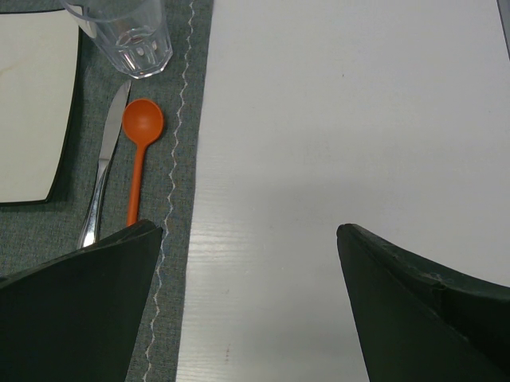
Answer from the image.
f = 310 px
| sideways offset of the orange spoon from fingertips | 0.11m to the left |
| gap fingertips the knife | 0.20m |
| gripper approach distance the orange spoon | 0.17m |
| fingertips to the white plate at (40,44) | 0.33m |
